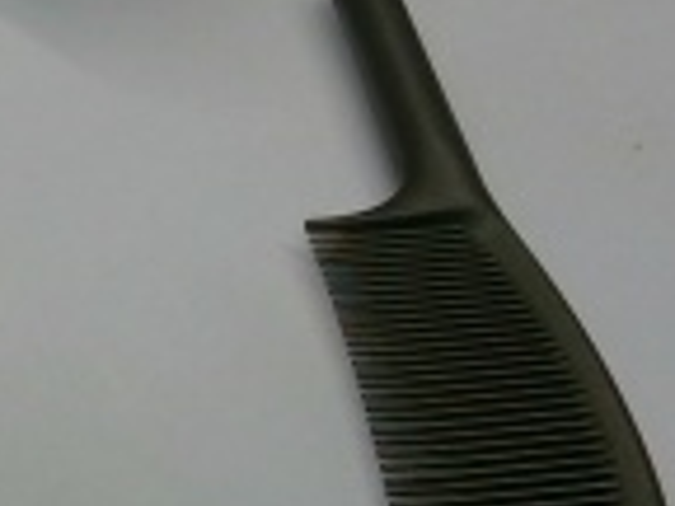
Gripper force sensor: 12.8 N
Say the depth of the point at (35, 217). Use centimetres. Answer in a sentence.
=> Measured from the camera, the point at (35, 217) is 23.1 cm away.
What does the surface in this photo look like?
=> It is a plain, smooth, light grey or white surface.
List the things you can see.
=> A dark comb with a handle.
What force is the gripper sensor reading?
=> The gripper force sensor reads 12.8 N.
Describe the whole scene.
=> A dark comb lies on a plain, pale surface, with its handle running off the top of the photo and its toothed part running off the bottom. Its fine teeth point to the left, and the picture is slightly blurry. The rest of the surface is mostly bare.
